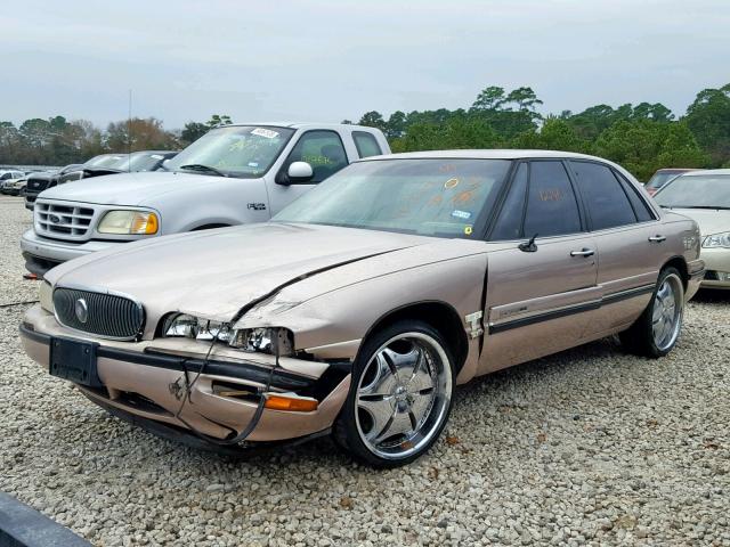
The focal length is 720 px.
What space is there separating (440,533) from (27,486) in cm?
175

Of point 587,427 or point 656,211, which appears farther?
point 656,211

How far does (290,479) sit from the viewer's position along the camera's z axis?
10.3ft

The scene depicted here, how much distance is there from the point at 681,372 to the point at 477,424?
1972 mm

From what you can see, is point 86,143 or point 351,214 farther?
point 86,143

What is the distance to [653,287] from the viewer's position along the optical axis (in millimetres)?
5086

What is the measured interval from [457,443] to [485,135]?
43.5 metres

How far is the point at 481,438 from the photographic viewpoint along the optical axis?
370cm

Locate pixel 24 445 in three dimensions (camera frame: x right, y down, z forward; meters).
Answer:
(-1.65, 0.83, 3.48)

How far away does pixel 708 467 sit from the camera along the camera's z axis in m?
3.42

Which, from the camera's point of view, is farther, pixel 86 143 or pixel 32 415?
pixel 86 143

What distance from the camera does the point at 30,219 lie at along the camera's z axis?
722 inches

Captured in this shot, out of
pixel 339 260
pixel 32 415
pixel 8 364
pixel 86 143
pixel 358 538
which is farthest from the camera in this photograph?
pixel 86 143

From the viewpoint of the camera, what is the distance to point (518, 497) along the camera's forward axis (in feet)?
10.1

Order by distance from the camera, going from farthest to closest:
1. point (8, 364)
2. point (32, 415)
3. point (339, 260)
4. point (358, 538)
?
1. point (8, 364)
2. point (32, 415)
3. point (339, 260)
4. point (358, 538)

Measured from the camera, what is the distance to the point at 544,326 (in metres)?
4.02

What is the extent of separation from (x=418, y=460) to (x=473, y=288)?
87cm

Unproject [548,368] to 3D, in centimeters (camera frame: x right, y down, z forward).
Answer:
(127, 66, 497)

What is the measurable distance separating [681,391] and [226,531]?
3162 mm

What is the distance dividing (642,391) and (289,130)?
401 centimetres

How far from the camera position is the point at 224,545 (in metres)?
2.64

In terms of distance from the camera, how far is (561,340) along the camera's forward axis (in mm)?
4277

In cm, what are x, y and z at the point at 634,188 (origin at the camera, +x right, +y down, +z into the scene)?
(199, -63, 529)
